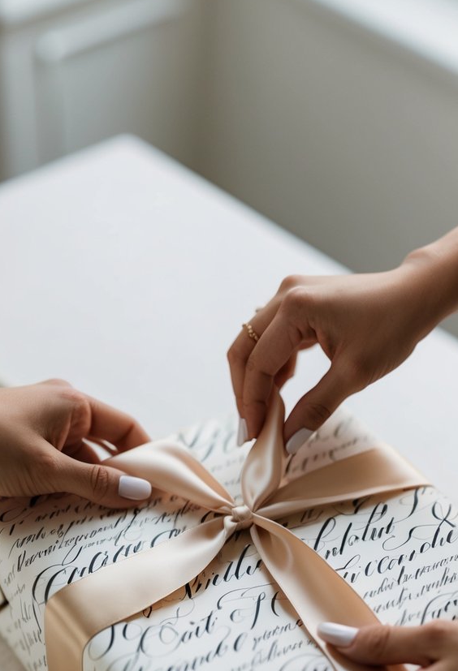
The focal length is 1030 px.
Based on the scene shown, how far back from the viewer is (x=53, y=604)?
0.68 m

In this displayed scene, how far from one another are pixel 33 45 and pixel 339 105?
0.57m

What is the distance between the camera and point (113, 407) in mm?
907

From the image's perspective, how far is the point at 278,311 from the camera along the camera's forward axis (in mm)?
857

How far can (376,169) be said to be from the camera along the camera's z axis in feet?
6.28

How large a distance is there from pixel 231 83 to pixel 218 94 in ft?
0.20

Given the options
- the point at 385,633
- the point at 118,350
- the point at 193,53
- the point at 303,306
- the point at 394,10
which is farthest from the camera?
the point at 193,53

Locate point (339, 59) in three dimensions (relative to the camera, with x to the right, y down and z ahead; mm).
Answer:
(200, -501, 1871)

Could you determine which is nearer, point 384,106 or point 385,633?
point 385,633

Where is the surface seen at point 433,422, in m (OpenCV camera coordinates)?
(0.20, 0.09, 1.01)

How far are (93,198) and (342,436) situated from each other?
0.57m

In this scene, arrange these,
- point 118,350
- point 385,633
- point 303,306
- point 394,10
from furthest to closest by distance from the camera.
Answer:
point 394,10, point 118,350, point 303,306, point 385,633

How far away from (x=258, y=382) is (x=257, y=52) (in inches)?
52.6

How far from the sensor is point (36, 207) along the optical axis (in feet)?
4.10

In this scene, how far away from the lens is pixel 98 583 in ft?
2.25

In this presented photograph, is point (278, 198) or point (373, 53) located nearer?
point (373, 53)

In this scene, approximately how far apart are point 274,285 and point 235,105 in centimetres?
111

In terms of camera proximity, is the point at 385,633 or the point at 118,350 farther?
the point at 118,350

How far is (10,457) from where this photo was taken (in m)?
0.75

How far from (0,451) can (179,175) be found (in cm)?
64

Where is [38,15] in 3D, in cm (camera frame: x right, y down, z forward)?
(-33, -56, 182)

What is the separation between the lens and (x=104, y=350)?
1.06 metres

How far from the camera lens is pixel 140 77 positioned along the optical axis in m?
2.08
